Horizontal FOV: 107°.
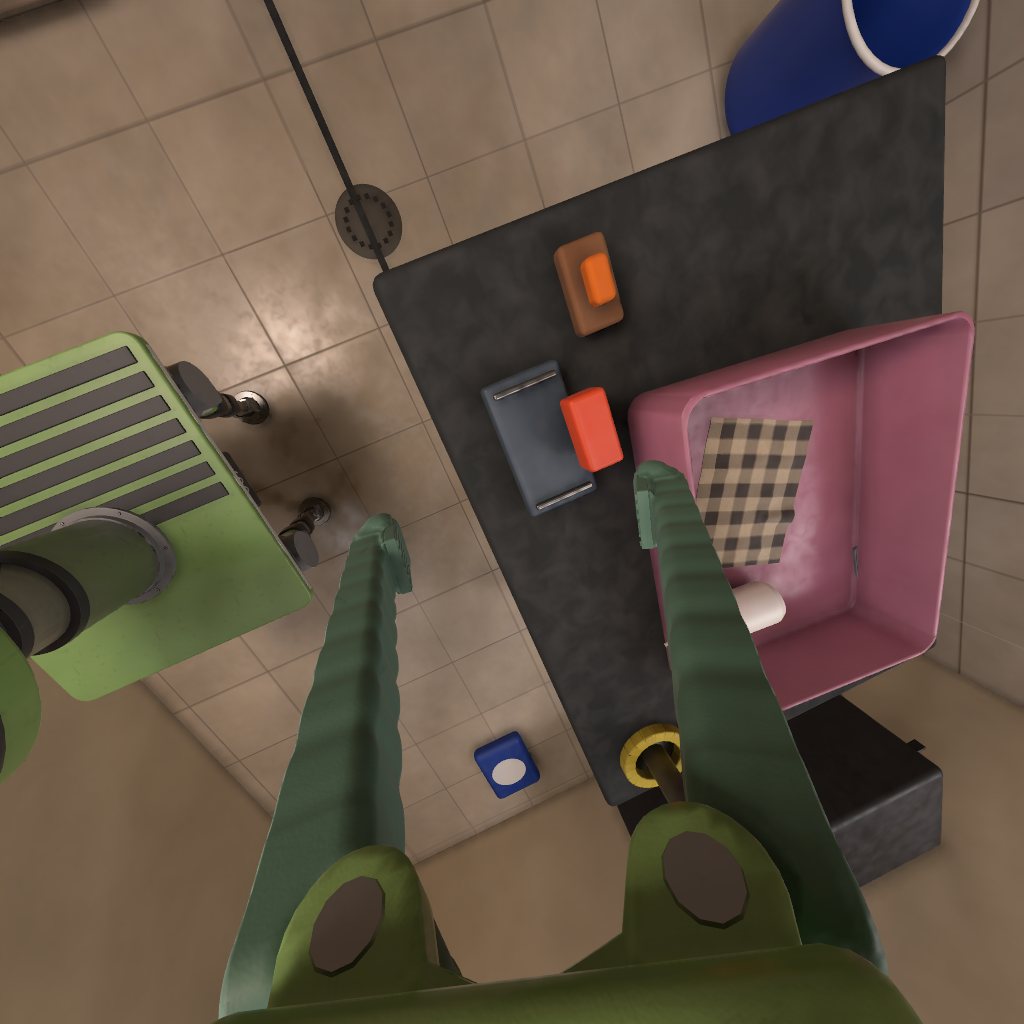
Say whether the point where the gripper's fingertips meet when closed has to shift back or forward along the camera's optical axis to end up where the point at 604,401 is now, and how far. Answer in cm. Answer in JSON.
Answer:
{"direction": "forward", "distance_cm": 18.7}

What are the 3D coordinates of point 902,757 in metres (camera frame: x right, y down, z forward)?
(1.238, 0.778, 1.193)

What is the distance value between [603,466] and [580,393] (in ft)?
0.288

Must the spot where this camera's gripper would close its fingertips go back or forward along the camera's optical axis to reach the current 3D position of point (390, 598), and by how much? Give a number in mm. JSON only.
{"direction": "back", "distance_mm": 64}

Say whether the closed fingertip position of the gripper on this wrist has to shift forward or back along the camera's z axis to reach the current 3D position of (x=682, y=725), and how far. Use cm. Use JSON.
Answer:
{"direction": "back", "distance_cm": 16.2}

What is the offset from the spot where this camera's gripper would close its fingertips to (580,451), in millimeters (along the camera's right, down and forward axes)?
(78, -76, 213)

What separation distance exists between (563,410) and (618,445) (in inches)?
3.00

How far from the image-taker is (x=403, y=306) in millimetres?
438

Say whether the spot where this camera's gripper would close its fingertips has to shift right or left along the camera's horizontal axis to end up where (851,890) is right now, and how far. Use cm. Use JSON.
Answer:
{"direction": "right", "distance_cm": 3.7}

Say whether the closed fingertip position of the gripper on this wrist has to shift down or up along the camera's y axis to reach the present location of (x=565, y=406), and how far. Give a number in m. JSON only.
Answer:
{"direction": "up", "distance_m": 0.124}

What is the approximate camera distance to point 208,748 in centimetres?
143.0

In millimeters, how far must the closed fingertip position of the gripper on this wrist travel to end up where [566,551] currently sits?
349

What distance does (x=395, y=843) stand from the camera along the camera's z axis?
0.248ft

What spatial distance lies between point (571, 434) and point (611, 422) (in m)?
0.049

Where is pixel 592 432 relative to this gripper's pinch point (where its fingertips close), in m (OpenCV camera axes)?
(0.088, -0.094, 0.194)

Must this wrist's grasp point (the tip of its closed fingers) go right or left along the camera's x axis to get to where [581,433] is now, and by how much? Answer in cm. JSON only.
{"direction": "right", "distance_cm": 7.5}

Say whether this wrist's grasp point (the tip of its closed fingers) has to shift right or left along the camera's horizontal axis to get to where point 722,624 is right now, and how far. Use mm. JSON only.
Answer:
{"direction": "right", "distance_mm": 47}

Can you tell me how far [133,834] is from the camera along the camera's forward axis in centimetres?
111.0

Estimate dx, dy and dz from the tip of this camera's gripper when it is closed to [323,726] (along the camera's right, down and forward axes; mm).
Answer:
(-47, 46, -147)

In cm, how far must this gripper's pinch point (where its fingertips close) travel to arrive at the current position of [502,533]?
31.0
